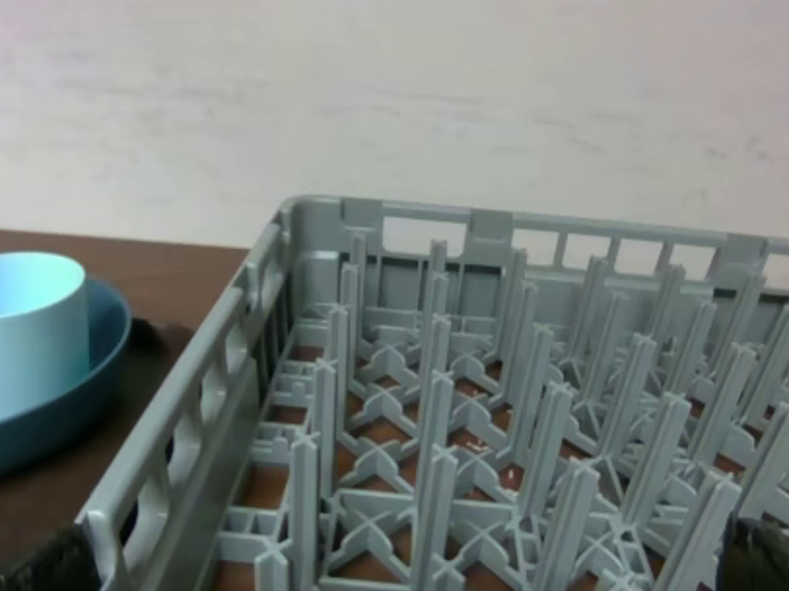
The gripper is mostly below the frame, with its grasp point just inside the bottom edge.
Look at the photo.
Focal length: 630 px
Input: is the matt grey plastic rack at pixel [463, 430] on the gripper's right side
Output: yes
Input: Distance the end effector must still advance to draw even with the matt grey plastic rack? Reply in plain English.
Output: The along-axis distance from the fingertips to the matt grey plastic rack works out to 25.4 cm.
